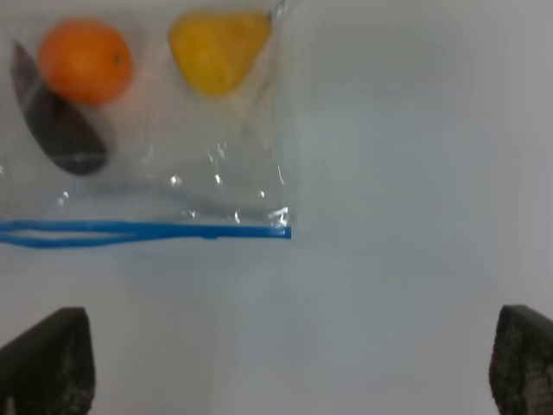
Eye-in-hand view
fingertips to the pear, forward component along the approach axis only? The along-axis distance from the fingertips to the pear works out to 13.0 in.
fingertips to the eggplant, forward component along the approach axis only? The along-axis distance from the fingertips to the eggplant works out to 14.6 in.
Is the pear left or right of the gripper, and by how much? The left-right offset of the pear with respect to the end effector is 1.6 in to the left.
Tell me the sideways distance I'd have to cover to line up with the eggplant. The arm's lateral step to align the jaws with the eggplant is 7.1 in to the left.
